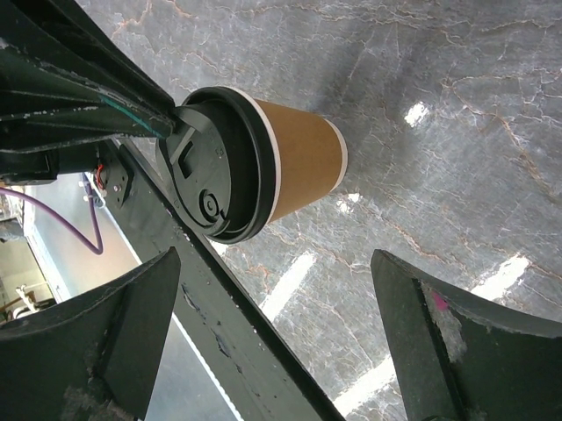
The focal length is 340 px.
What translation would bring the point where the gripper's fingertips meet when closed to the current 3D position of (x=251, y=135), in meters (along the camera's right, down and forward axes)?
(-0.011, -0.057, 0.016)

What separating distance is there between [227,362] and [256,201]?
0.947 feet

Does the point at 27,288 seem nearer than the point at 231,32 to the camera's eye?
No

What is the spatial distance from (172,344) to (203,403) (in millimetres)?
88

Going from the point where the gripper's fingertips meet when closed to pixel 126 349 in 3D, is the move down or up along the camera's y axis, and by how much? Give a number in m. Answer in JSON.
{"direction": "down", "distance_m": 0.019}

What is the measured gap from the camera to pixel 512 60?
0.176 meters

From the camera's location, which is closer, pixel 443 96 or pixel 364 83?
pixel 443 96

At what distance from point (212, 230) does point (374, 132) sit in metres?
0.128

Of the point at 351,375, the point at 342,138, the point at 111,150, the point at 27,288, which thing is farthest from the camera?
the point at 27,288

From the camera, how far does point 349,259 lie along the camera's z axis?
0.264 meters

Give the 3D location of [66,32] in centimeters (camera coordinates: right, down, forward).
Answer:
(-9.1, -7.6, 14.6)

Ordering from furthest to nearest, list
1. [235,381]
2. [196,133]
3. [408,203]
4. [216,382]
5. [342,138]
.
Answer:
[216,382] → [235,381] → [342,138] → [408,203] → [196,133]

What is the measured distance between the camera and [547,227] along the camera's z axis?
17.9 centimetres

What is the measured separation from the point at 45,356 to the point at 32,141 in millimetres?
135

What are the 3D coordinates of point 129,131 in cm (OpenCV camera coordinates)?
(-7.4, -4.0, 16.9)

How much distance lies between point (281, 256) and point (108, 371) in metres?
0.228

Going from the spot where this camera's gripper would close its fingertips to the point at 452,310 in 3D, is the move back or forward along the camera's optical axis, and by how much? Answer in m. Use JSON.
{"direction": "back", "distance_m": 0.066}

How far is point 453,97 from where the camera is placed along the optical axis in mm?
196

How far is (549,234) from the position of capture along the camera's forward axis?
17.9 cm

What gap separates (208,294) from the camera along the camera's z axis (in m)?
0.398

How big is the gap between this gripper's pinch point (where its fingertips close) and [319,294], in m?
0.154

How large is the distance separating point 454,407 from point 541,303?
14.7 centimetres

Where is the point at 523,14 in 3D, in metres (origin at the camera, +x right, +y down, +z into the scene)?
(0.122, -0.098, 0.169)

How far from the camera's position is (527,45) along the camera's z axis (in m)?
0.171

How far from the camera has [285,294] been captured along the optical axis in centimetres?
31.6

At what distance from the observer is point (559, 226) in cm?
17.6

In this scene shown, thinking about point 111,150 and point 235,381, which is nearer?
point 235,381
